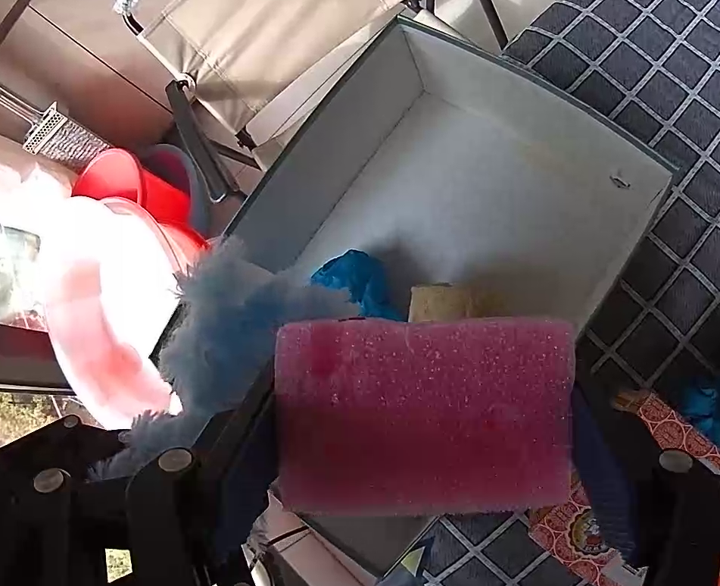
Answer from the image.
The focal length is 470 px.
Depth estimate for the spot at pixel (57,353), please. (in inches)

28.5

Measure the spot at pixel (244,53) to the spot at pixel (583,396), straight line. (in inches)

29.6

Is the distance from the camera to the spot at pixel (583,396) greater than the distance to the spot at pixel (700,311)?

no

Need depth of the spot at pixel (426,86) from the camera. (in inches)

13.5

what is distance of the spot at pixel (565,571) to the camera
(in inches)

10.7

